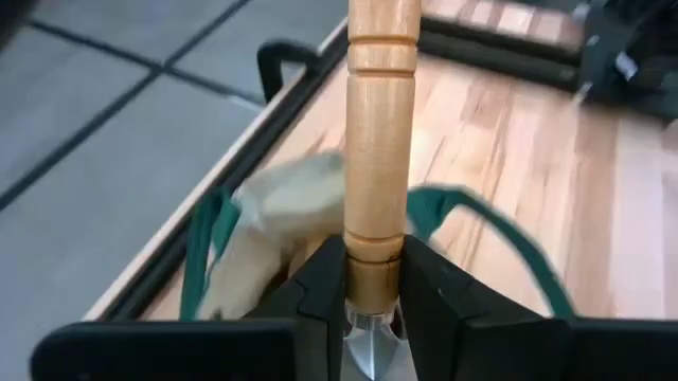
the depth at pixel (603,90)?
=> Around 41 cm
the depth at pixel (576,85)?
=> Around 43 cm
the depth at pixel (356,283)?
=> Around 9 cm
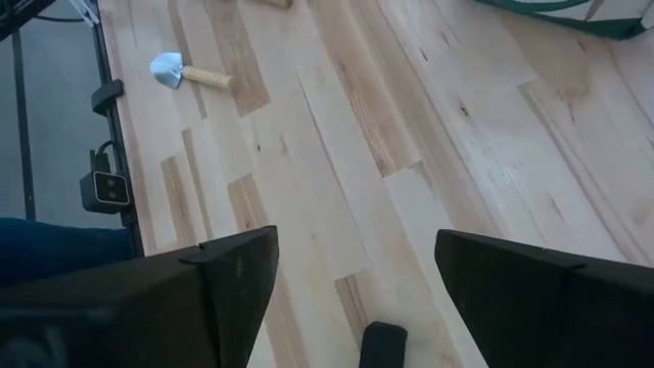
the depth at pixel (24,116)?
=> Around 191 cm
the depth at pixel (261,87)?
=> Around 42 cm
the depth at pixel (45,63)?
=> Around 195 cm
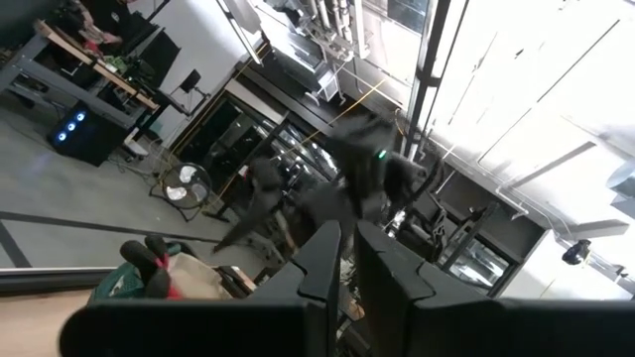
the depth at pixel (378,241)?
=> Around 9 cm
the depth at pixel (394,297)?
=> Around 7 cm
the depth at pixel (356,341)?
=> Around 82 cm
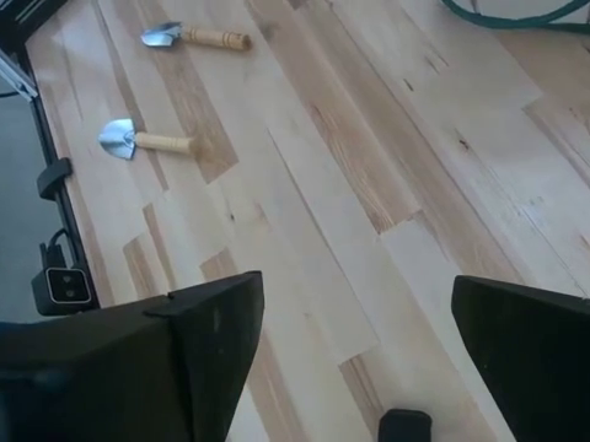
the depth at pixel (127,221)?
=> Around 48 cm
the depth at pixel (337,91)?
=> Around 39 cm
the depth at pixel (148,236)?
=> Around 46 cm
